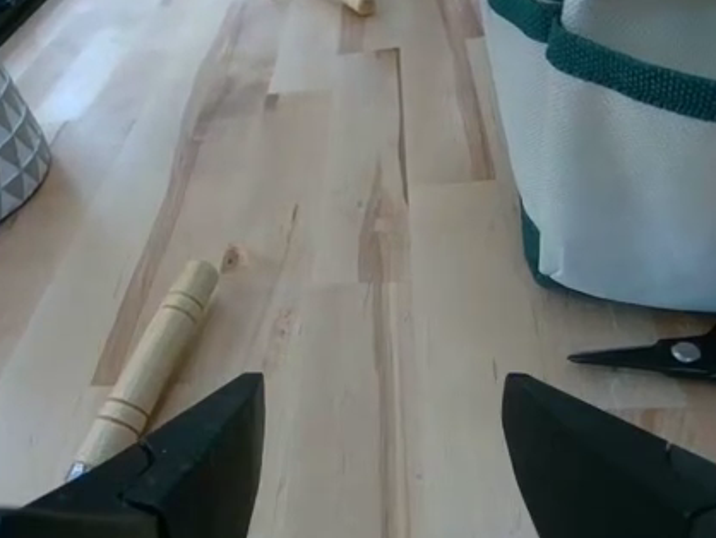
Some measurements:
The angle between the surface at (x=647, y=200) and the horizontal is 87°.
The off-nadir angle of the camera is 45°.
